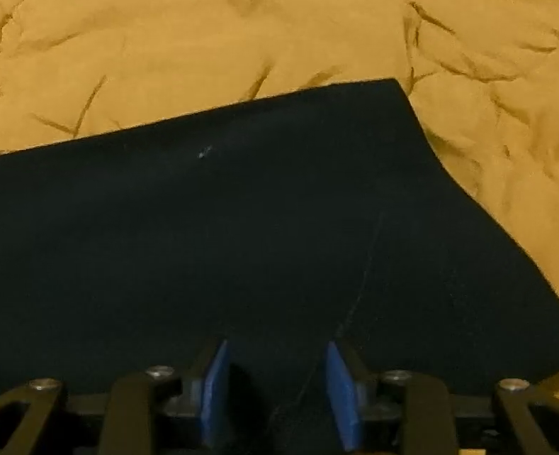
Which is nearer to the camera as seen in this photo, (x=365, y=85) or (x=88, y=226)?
(x=88, y=226)

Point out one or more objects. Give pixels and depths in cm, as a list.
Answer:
- black pants (116, 243): 23.2 cm

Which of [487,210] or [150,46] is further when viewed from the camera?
[150,46]

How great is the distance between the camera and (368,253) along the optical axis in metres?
0.21

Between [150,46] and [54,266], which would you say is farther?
[150,46]

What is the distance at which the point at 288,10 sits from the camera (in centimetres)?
37.2

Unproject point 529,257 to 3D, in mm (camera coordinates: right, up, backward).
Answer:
(100, -12, -195)

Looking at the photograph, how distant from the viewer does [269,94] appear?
0.31 m

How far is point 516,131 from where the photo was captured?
0.889 ft

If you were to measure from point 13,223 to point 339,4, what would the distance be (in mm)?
274

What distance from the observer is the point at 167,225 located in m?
0.24

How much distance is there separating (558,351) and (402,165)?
0.380 feet

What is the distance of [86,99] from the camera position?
1.096 feet

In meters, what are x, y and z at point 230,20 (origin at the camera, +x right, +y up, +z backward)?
(-0.037, 0.155, -0.376)

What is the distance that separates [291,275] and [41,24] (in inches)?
14.60

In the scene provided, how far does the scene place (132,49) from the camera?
36.8 centimetres

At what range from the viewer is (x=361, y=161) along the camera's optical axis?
9.92 inches

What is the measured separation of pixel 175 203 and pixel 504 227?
15.1cm
